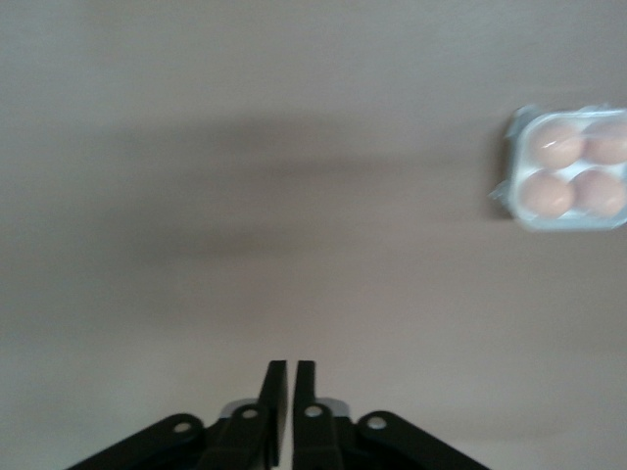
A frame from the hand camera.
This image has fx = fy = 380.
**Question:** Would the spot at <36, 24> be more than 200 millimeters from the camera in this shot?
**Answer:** yes

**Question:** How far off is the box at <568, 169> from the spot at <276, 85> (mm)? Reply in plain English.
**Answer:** The 3D distance between the spot at <276, 85> and the box at <568, 169> comes to 276 millimeters.

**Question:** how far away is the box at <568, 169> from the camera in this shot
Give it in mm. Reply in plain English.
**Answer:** The distance between the lens and the box at <568, 169> is 338 millimeters.

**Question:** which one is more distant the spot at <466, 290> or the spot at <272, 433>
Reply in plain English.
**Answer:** Between the spot at <466, 290> and the spot at <272, 433>, the one lying at greater depth is the spot at <466, 290>.

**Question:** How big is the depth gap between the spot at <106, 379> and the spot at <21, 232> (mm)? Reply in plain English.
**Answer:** Subtracting the depth of the spot at <21, 232> from that of the spot at <106, 379> gives 90 millimeters.

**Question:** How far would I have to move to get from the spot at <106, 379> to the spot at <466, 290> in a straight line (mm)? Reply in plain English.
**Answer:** The segment joining the spot at <106, 379> and the spot at <466, 290> has a length of 486 millimeters.

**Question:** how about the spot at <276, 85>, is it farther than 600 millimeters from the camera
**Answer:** no

